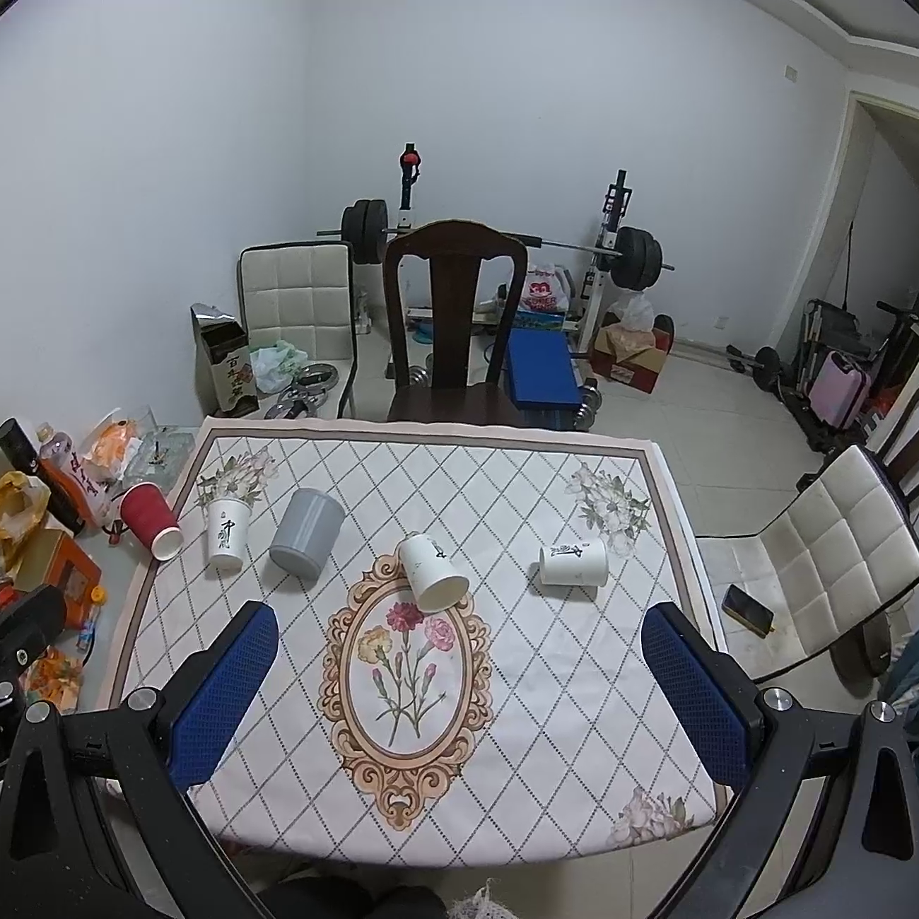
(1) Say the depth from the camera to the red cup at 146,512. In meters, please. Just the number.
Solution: 0.540
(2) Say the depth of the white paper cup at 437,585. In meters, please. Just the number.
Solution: 0.526
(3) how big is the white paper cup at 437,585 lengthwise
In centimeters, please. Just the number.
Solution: 10.4
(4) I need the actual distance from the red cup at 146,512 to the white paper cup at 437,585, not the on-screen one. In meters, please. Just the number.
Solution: 0.459
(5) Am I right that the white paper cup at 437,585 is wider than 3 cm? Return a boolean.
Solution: true
